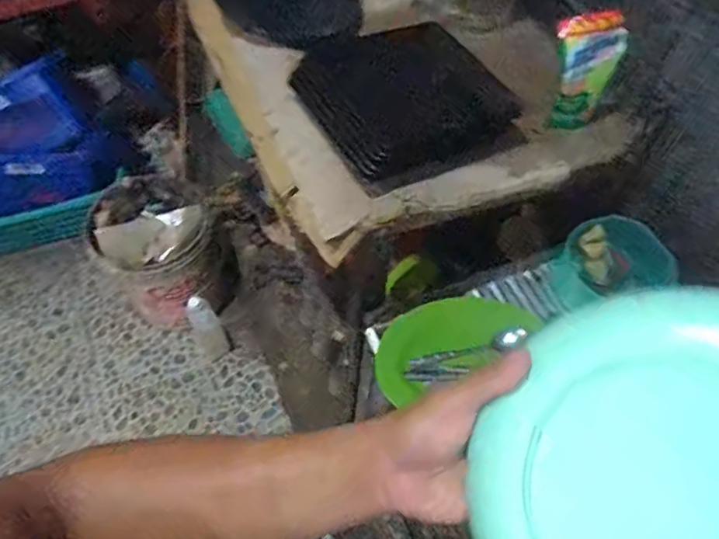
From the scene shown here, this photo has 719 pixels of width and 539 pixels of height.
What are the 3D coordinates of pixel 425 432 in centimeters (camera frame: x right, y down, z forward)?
(4.3, 10.6, 35.3)

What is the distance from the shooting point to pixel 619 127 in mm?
725

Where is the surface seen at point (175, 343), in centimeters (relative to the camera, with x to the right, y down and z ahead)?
(-52.7, 21.2, 155.1)

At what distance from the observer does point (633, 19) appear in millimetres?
693

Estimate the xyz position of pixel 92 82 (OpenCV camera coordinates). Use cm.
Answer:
(-85.6, -59.8, 173.8)

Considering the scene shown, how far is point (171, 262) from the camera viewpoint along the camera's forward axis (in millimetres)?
1352

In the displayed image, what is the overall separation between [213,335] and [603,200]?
112.3 cm

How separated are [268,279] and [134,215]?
0.40m

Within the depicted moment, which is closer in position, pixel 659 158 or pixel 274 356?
pixel 659 158

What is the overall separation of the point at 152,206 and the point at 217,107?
0.33 meters

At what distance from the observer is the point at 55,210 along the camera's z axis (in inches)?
66.39

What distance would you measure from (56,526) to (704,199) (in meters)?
0.74

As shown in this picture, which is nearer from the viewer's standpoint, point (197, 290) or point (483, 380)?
point (483, 380)

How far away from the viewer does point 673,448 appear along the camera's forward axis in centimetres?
30.3

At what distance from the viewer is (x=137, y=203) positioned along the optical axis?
146.7 centimetres

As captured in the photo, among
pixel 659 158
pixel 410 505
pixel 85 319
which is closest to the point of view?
pixel 410 505

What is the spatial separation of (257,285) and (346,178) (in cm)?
100.7

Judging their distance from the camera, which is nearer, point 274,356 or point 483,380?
point 483,380

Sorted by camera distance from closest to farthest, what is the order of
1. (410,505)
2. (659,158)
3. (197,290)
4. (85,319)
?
(410,505) → (659,158) → (197,290) → (85,319)

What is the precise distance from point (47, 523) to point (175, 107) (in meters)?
1.86

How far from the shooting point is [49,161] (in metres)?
1.63

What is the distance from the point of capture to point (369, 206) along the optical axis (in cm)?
59.6

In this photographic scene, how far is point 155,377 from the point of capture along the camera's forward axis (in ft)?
5.02
